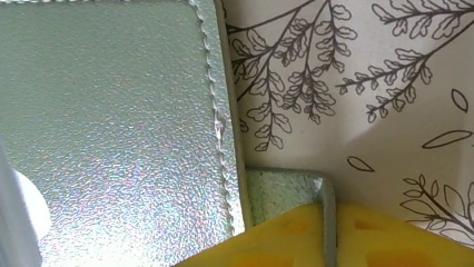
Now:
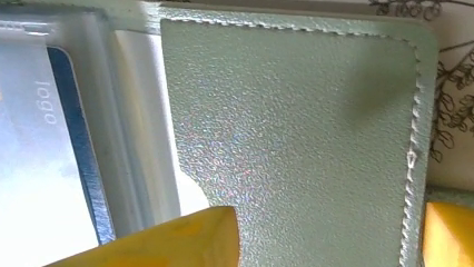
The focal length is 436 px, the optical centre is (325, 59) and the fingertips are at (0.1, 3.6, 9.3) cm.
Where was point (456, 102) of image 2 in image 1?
[285, 81]
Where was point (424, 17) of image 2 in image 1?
out of view
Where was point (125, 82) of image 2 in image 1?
out of view
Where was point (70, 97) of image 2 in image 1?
out of view
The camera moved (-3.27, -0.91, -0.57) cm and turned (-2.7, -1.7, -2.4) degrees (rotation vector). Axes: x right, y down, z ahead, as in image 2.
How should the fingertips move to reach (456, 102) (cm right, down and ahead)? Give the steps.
Match in image 1: (285, 81)
Lens distortion: small
Without the rotation = (285, 81) rotated by (2.7, 1.7, 2.4) degrees = (298, 59)
Disparity in x = 298 - 456 = -158 px
Pixels from centre = 298 - 325 = -27 px
Depth = (focal length · move right - pixels from centre · move ahead) / disparity = (436 · (-3.27) - (-27) · (-0.57)) / (-158) = (-1425.72 - 15.39) / (-158) = -1441.11 / (-158) = 9.1 cm
Right of the camera = (x - centre x) · depth / focal length = (456 - 325) · 9.1 / 436 = 2.7 cm
Down from the camera = (y - centre y) · depth / focal length = (102 - 59) · 9.1 / 436 = 0.9 cm
Offset = (right, down, depth) - fingertips = (2.7, 0.9, 9.1) - (0.1, 3.6, 9.3) = (2.6, -2.7, -0.2) cm
Between the fingers? no
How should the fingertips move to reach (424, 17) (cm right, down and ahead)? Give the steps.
Match in image 1: out of view, so can't triangulate
Depth by eye ≈ 8.6 cm
Right of the camera = (x - centre x) · depth / focal length = (424 - 325) · 8.6 / 436 = 2.0 cm
Down from the camera = (y - centre y) · depth / focal length = (17 - 59) · 8.6 / 436 = -0.8 cm
Offset = (right, down, depth) - fingertips = (2.0, -0.8, 8.6) - (0.1, 3.6, 9.3) = (1.9, -4.4, -0.7) cm
Between the fingers? no
